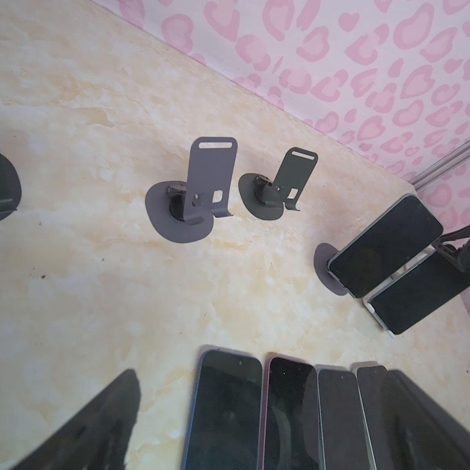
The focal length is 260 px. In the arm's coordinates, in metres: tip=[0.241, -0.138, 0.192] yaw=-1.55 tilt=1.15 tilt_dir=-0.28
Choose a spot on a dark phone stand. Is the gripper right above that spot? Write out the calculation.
Dark phone stand: at (268, 203)
Where the gripper would land: (137, 409)
Offset right in the picture ~ 0.116 m
Offset up in the picture ~ 0.240 m
Picture right, in the arm's axes = (cos(yaw), sin(yaw)) = (cos(-1.55), sin(-1.55)) = (0.021, -1.000)
Picture up, in the arm's axes = (-sin(yaw), cos(yaw)) = (1.000, 0.021)
Move = offset right * picture right + offset up * picture up = 0.116 * (0.021, -1.000) + 0.240 * (1.000, 0.021) = (0.242, -0.111) m
New position = tip + move = (0.241, -0.138) + (0.242, -0.111) = (0.483, -0.249) m
Length of the move = sqrt(0.242**2 + (-0.111)**2) = 0.266 m
Lined up (within 0.02 m)? 0.266 >= 0.02, so no
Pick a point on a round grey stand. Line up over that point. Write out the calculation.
Round grey stand: at (176, 230)
Where the gripper would land: (137, 409)
Offset right in the picture ~ 0.003 m
Offset up in the picture ~ 0.170 m
Picture right, in the arm's axes = (cos(yaw), sin(yaw)) = (cos(-1.55), sin(-1.55)) = (0.021, -1.000)
Picture up, in the arm's axes = (-sin(yaw), cos(yaw)) = (1.000, 0.021)
Move = offset right * picture right + offset up * picture up = 0.003 * (0.021, -1.000) + 0.170 * (1.000, 0.021) = (0.170, 0.001) m
New position = tip + move = (0.241, -0.138) + (0.170, 0.001) = (0.411, -0.137) m
Length of the move = sqrt(0.170**2 + 0.001**2) = 0.170 m
Lined up to begin with (within 0.02 m)? 0.170 >= 0.02, so no
